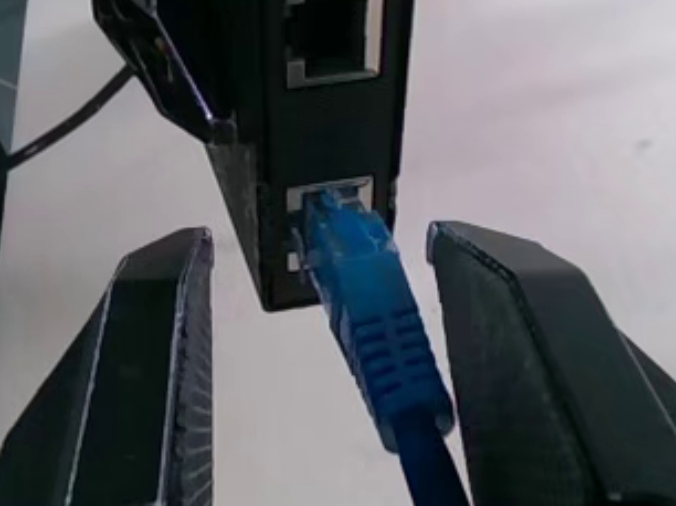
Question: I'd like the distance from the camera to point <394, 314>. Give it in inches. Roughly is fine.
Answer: 4 inches

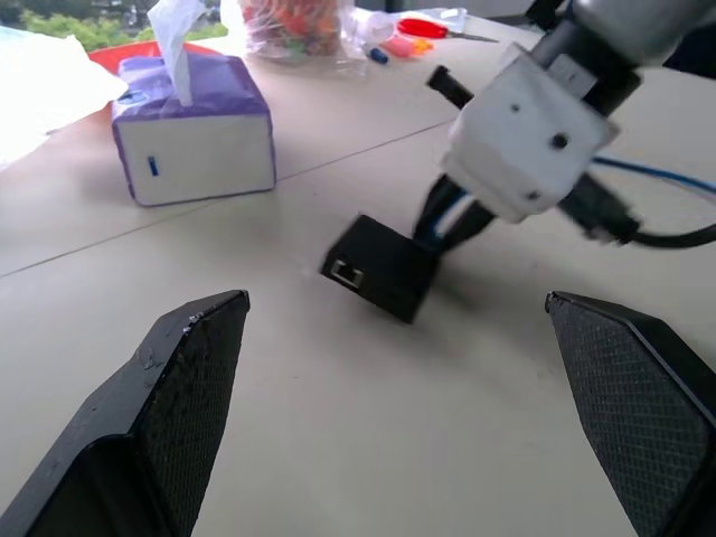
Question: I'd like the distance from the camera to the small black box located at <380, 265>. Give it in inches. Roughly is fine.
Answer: 9 inches

